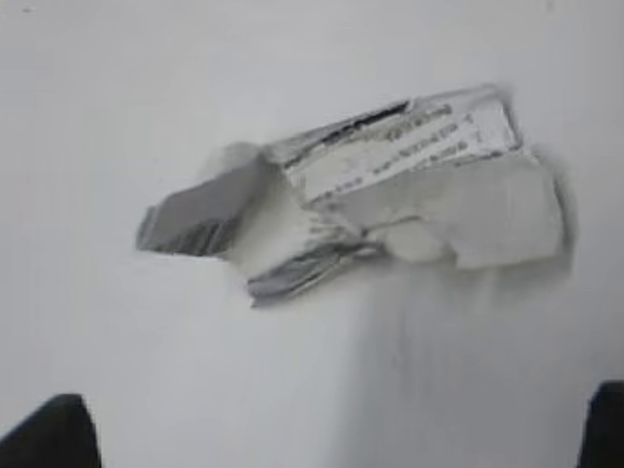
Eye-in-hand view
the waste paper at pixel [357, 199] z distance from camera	20.2 cm
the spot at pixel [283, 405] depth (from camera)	20.5 cm
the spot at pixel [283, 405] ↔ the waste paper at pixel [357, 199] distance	5.1 cm
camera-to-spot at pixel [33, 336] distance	21.7 cm
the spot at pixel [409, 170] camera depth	20.0 cm
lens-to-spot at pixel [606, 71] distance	19.4 cm
